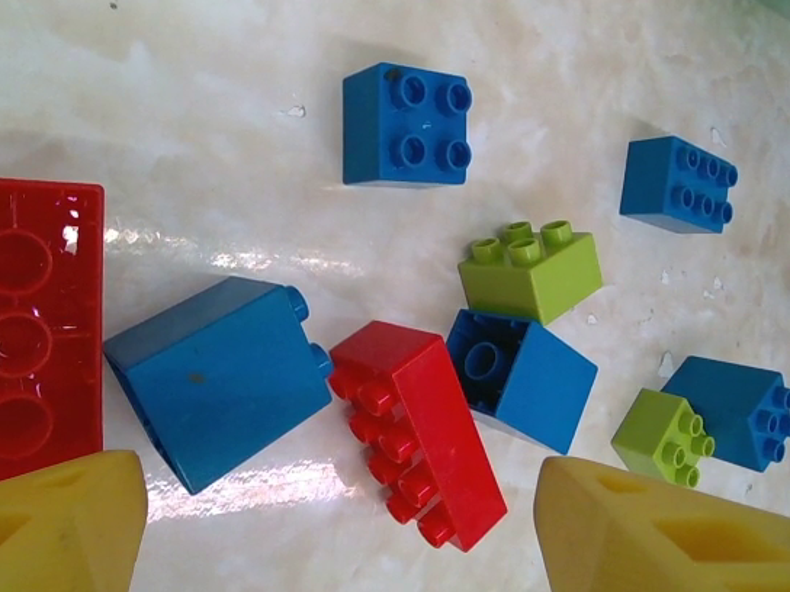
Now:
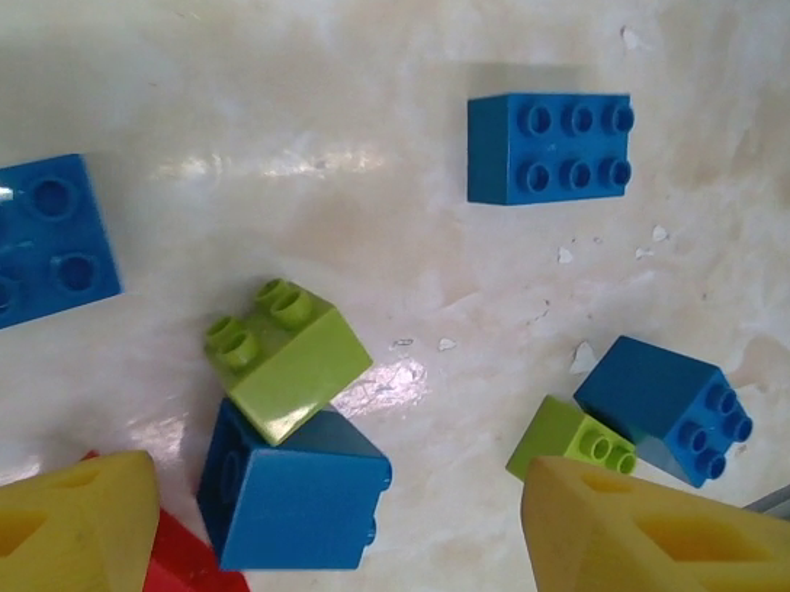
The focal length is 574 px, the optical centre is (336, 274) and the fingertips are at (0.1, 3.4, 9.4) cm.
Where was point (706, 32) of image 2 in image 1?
[754, 148]
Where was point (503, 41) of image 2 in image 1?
[652, 110]
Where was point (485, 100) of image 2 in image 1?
[647, 141]
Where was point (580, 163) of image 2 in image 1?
[707, 197]
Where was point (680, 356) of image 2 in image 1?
[745, 367]
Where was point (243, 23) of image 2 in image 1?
[525, 41]
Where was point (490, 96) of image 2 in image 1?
[651, 138]
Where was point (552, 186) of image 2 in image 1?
[691, 207]
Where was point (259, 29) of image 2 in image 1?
[532, 48]
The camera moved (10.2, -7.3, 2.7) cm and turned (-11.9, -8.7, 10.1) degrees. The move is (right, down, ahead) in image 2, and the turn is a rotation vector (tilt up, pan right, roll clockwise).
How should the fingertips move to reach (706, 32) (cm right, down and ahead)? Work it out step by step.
Same point in image 1: (754, 148)
Lens distortion: small
Corrected for the turn = (754, 148) rotated by (11.9, 8.7, -10.1) degrees = (907, -115)
Shift in x = 907 - 706 = 201 px
Pixels from centre = 907 - 336 = 571 px
Depth = (focal length * move right - pixels from centre * move ahead) / shift = (574 * 10.2 - 571 * 2.7) / 201 = (5854.8 - 1541.7) / 201 = 4313.1 / 201 = 21.5 cm
Right of the camera ≈ 14.1 cm
Down from the camera ≈ -9.2 cm
From the fingertips = (right, down, depth) - fingertips = (14.1, -9.2, 21.5) - (0.1, 3.4, 9.4) = (14.0, -12.6, 12.1) cm
Is that point where the fingertips would close? no
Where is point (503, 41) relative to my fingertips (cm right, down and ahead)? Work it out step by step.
Same point in image 1: (652, 110)
Lens distortion: small
Corrected for the turn = (652, 110) rotated by (11.9, 8.7, -10.1) degrees = (765, -132)
Shift in x = 765 - 503 = 262 px
Pixels from centre = 765 - 336 = 429 px
Depth = (focal length * move right - pixels from centre * move ahead) / shift = (574 * 10.2 - 429 * 2.7) / 262 = (5854.8 - 1158.3) / 262 = 4696.5 / 262 = 17.9 cm
Right of the camera ≈ 5.3 cm
Down from the camera ≈ -7.4 cm
From the fingertips = (right, down, depth) - fingertips = (5.3, -7.4, 17.9) - (0.1, 3.4, 9.4) = (5.2, -10.8, 8.5) cm
Is that point where the fingertips would close? no
